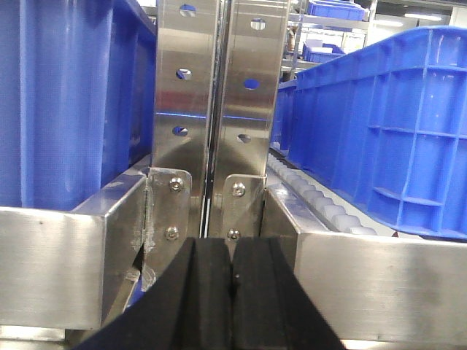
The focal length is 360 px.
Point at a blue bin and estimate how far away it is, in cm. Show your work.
Pixel: (380, 135)
Endpoints: (377, 43), (377, 219)
Size in the image = 219 - 43 = 176 px
Real size ≈ 15.2 cm
Depth = focal length * real size / size in the image = 360 * 15.2 / 176 = 31.1 cm
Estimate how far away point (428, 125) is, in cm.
27.0
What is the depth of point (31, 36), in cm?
21.8
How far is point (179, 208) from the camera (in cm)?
32.1
